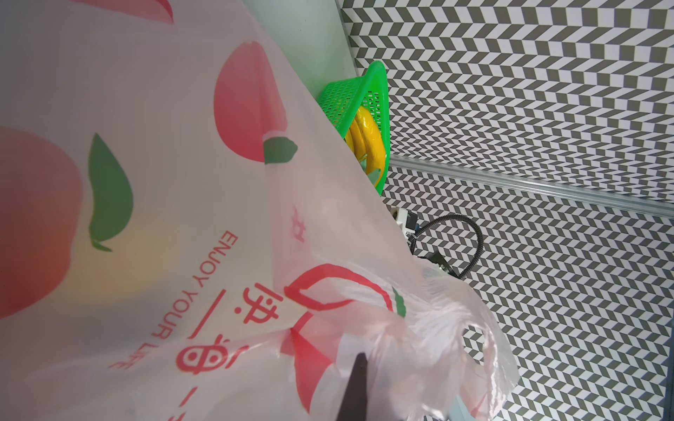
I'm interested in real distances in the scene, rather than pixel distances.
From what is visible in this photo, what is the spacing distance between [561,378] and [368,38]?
102.7 centimetres

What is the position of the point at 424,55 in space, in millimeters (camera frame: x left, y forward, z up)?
(-145, 498, 336)

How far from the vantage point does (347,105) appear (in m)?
0.359

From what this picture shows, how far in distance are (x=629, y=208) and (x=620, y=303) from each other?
0.930ft

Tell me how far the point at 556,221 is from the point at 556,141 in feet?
0.994

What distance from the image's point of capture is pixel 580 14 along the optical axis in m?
0.351

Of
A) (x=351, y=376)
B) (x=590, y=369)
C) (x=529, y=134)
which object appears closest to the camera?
(x=351, y=376)

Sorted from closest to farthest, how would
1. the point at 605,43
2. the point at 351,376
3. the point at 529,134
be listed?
1. the point at 351,376
2. the point at 605,43
3. the point at 529,134

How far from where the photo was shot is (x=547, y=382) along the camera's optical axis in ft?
2.389

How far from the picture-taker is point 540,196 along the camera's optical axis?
822 millimetres

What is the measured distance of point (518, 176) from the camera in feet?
2.685

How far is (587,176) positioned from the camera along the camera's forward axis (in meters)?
0.707

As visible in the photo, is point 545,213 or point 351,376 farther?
point 545,213

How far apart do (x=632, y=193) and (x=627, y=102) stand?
1.385 ft

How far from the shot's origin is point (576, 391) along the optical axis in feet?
2.305

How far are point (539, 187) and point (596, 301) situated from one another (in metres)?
0.369

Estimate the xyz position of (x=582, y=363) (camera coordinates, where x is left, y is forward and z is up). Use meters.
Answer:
(-0.682, 0.710, -0.387)

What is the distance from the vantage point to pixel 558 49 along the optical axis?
408mm

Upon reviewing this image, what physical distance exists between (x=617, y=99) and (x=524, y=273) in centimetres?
51.3

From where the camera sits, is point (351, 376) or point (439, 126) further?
point (439, 126)

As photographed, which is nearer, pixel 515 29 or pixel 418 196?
pixel 515 29

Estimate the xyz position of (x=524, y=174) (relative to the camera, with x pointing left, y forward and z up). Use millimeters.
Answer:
(-565, 797, 165)

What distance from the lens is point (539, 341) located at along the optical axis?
2.469ft
